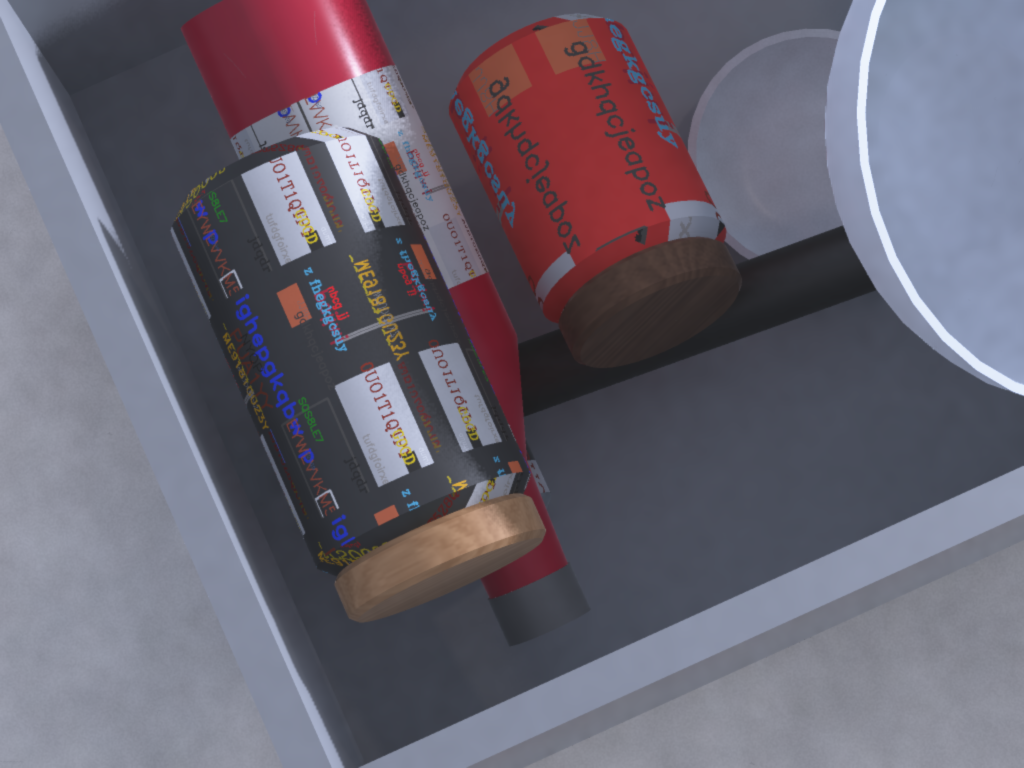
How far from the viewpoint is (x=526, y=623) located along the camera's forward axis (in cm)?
112.9

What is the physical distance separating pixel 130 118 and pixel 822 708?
325mm

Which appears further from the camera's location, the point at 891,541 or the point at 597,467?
the point at 597,467

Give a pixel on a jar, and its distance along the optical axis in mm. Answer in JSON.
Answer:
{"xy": [357, 371], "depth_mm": 1031}

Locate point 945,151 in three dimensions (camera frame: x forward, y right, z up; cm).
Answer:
(110.1, 13.9, 7.4)

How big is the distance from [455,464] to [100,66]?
10.62 inches

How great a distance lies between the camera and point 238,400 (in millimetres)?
1225

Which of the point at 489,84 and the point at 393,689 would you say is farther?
the point at 393,689

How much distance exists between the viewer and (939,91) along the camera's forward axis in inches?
43.31

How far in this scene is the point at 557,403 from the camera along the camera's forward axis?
3.879 feet

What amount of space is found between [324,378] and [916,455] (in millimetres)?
273

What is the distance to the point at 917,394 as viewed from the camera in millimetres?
1221

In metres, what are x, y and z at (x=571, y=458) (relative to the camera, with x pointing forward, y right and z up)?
(1.220, 0.021, -0.026)

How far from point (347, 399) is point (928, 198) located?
0.204 m

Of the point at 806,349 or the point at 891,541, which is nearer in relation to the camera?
the point at 891,541

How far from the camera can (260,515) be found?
121.9 centimetres

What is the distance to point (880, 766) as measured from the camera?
3.955 feet

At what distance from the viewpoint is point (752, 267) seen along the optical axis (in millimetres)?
1160
